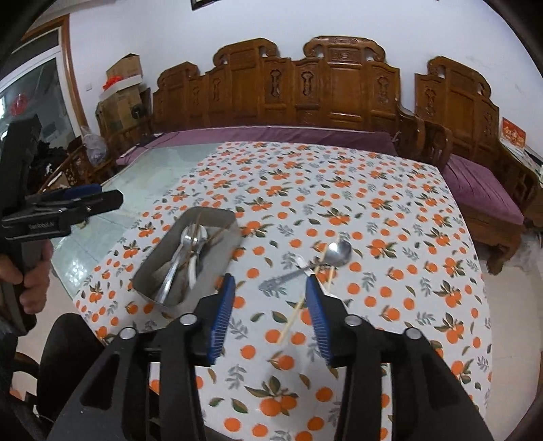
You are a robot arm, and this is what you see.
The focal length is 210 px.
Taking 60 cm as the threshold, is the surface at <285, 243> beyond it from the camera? nope
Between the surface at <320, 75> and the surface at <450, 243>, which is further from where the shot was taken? the surface at <320, 75>
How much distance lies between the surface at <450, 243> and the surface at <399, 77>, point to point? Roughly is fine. 118 cm
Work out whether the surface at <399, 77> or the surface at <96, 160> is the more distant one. the surface at <96, 160>
